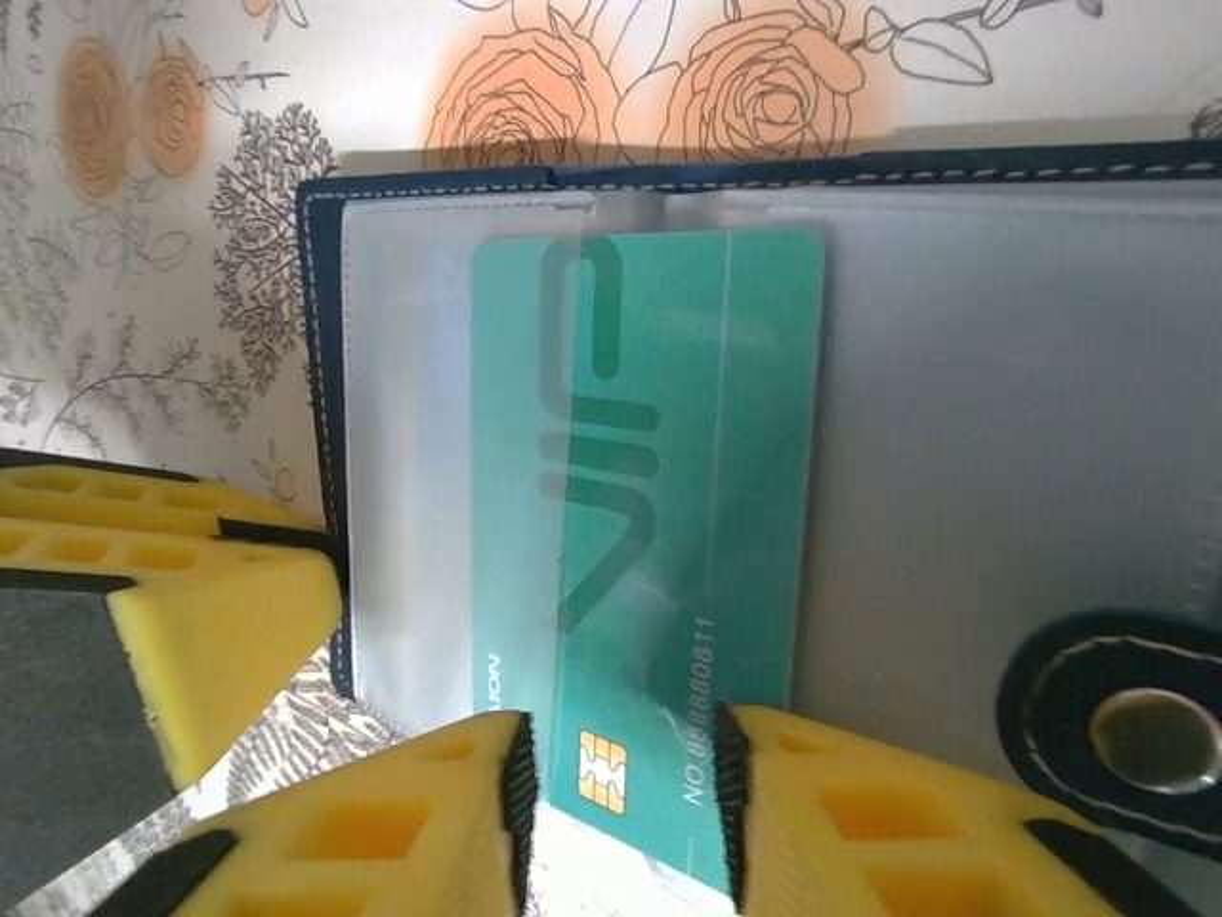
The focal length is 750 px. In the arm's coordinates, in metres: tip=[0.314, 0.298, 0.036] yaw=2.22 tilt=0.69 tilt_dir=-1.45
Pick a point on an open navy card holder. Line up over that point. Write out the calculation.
Open navy card holder: pixel (321, 383)
Spot straight below the gripper: (667, 712)
Gap right in the picture ≈ -0.075 m
Gap up in the picture ≈ 0.045 m
Picture right, in the arm's axes = (cos(yaw), sin(yaw)) = (cos(2.22), sin(2.22)) = (-0.605, 0.797)
Picture up, in the arm's axes = (-sin(yaw), cos(yaw)) = (-0.797, -0.605)
Move = gap right × picture right + gap up × picture up = -0.075 × (-0.605, 0.797) + 0.045 × (-0.797, -0.605) = (0.010, -0.087) m
Goal = tip + move = (0.314, 0.298) + (0.010, -0.087) = (0.324, 0.211) m
Length of the move = √(0.010² + (-0.087)²) = 0.088 m
Lined up already (within 0.02 m)? 0.088 ≥ 0.02, so no
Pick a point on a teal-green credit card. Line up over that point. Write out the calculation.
Teal-green credit card: pixel (650, 480)
Spot straight below the gripper: (667, 712)
Gap right in the picture ≈ -0.002 m
Gap up in the picture ≈ 0.032 m
Picture right, in the arm's axes = (cos(yaw), sin(yaw)) = (cos(2.22), sin(2.22)) = (-0.605, 0.797)
Picture up, in the arm's axes = (-sin(yaw), cos(yaw)) = (-0.797, -0.605)
Move = gap right × picture right + gap up × picture up = -0.002 × (-0.605, 0.797) + 0.032 × (-0.797, -0.605) = (-0.024, -0.021) m
Goal = tip + move = (0.314, 0.298) + (-0.024, -0.021) = (0.290, 0.277) m
Length of the move = √((-0.024)² + (-0.021)²) = 0.032 m
Lined up already (within 0.02 m)? 0.032 ≥ 0.02, so no
